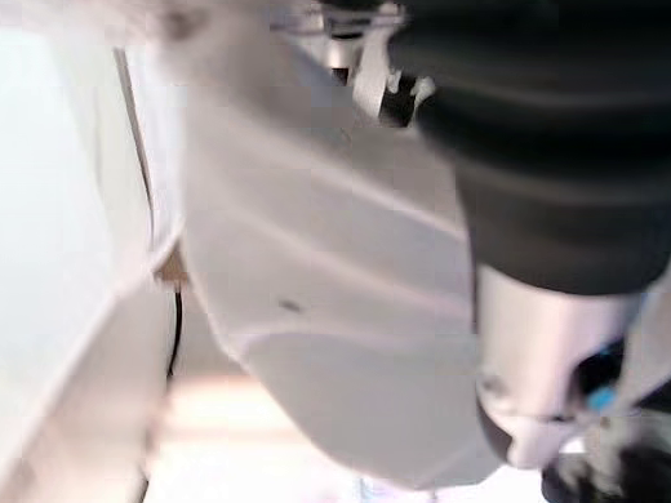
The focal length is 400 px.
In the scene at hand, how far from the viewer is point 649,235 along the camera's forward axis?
0.259 feet

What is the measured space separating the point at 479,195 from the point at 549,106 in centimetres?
2.3

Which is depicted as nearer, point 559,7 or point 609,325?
point 559,7

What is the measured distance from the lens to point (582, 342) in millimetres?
103

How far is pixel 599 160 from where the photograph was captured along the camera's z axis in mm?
67

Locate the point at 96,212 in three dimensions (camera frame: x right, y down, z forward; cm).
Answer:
(-44.6, -7.3, 73.6)

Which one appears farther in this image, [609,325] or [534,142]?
[609,325]

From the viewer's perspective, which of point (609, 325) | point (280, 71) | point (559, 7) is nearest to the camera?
point (559, 7)

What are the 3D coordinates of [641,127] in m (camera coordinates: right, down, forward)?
(0.046, -0.019, 0.063)

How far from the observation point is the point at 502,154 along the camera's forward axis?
2.86 inches

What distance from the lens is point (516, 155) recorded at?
0.071 meters

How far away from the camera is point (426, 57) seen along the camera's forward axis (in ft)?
0.223

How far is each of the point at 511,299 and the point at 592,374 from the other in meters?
0.038

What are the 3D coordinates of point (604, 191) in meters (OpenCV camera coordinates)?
(0.044, -0.010, 0.069)

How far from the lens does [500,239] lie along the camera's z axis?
87 millimetres

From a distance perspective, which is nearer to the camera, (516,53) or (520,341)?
(516,53)

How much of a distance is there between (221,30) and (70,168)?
655mm

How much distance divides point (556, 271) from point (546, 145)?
0.030 meters

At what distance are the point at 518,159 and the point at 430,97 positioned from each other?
21 mm

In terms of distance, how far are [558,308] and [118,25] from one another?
149mm

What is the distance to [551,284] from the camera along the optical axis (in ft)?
0.293

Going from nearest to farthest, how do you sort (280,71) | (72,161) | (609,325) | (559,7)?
(559,7)
(609,325)
(280,71)
(72,161)

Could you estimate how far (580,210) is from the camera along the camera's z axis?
7.4cm
